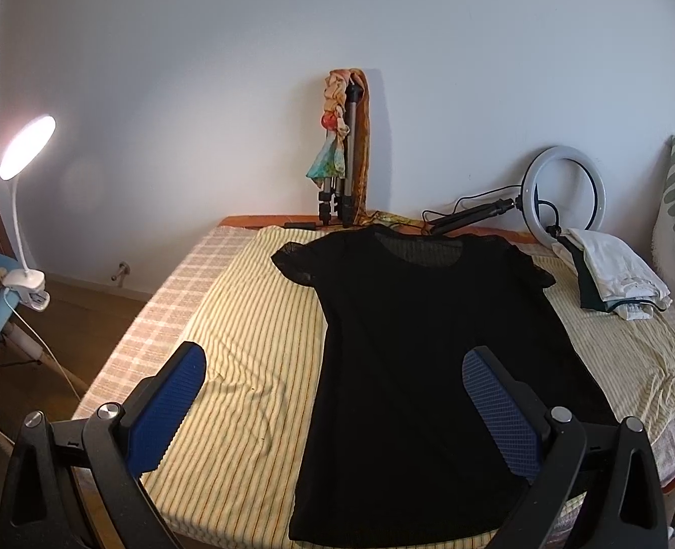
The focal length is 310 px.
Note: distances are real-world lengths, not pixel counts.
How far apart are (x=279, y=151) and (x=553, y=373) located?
64.3 cm

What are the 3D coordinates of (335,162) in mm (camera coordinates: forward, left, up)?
(558, 3, 210)

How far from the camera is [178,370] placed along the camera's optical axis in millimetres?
92

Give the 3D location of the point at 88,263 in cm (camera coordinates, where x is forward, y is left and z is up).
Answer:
(91.9, 95.8, 3.3)

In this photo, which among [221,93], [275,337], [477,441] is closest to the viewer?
[477,441]

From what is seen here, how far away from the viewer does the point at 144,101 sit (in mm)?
585

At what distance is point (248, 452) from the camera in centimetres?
26.3

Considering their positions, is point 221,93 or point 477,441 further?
point 221,93

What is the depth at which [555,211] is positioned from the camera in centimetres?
59.9

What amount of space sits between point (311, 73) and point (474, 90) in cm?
33.1

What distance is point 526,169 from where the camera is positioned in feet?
1.825

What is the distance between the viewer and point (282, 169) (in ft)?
2.124

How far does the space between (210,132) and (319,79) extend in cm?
27.7

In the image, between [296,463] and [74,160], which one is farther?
[74,160]

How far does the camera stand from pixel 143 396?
0.250 feet

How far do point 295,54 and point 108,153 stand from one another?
0.614m

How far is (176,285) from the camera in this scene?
0.479m

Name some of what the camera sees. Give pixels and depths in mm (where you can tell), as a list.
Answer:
- black short-sleeved T-shirt (420,344): 376 mm
- striped yellow sheet (254,344): 383 mm
- lamp (28,146)
